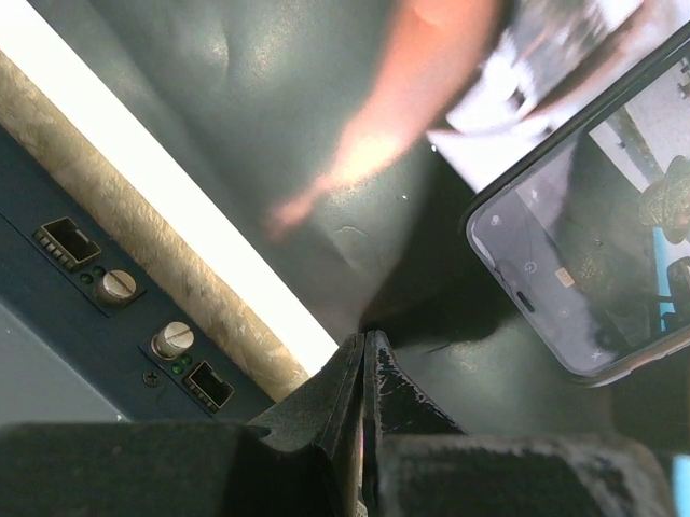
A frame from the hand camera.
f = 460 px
Input: Say the depth of the surface at [381, 231]. (in mm) A rough figure will do. Format: JSON
Output: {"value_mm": 132}
Input: Say the depth of the surface at [290, 338]. (in mm) A rough figure will do. Format: JSON
Output: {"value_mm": 161}
Input: Say the depth of the surface at [388, 392]. (in mm) A rough figure will do. Format: JSON
Output: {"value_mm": 92}
Input: Say the depth of the surface at [374, 39]. (in mm) A rough figure will do. Format: JSON
Output: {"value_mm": 113}
Input: Say the depth of the surface at [77, 47]. (in mm) A rough figure will do. Format: JSON
Output: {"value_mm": 140}
Input: Say the depth of the surface at [276, 472]. (in mm) A rough figure will do. Format: JSON
Output: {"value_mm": 43}
